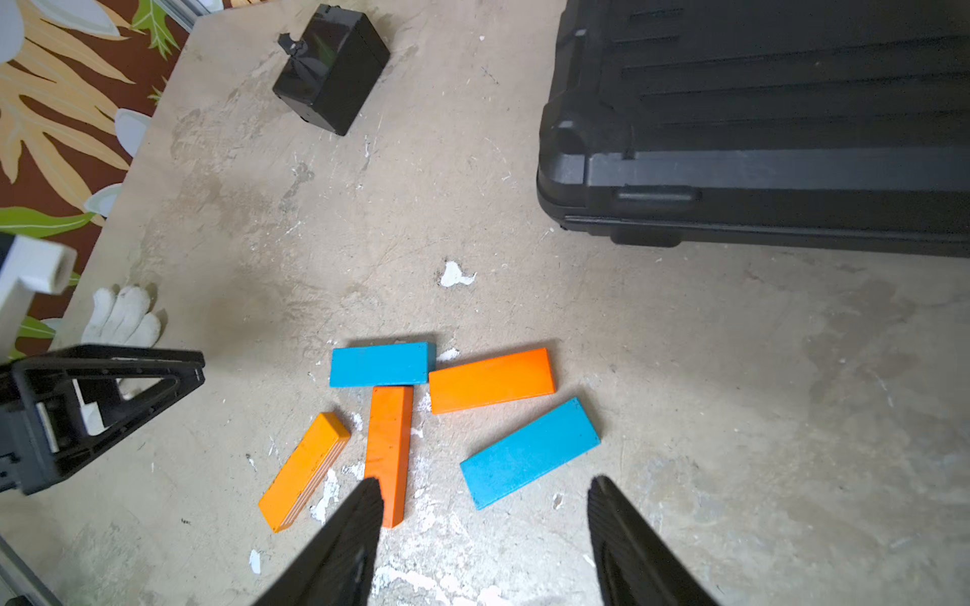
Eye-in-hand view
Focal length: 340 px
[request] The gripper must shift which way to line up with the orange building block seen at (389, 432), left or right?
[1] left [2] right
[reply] [1] left
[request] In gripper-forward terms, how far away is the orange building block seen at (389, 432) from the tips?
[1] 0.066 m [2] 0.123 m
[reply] [2] 0.123 m
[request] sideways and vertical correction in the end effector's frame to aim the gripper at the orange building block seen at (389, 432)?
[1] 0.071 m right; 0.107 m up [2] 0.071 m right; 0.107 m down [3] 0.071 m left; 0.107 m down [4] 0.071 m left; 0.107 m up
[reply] [3] 0.071 m left; 0.107 m down
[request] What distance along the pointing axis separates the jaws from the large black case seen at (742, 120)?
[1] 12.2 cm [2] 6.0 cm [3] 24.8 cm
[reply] [1] 12.2 cm
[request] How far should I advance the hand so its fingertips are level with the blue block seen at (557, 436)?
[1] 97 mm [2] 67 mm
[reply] [1] 97 mm
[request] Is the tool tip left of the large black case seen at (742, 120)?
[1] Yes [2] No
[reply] [1] Yes
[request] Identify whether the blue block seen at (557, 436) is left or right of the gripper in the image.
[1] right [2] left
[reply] [1] right
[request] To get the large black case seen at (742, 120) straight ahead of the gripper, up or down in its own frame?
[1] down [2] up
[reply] [2] up
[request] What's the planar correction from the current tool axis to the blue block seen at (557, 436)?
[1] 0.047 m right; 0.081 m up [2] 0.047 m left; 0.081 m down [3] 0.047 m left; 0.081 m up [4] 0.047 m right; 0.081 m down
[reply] [4] 0.047 m right; 0.081 m down
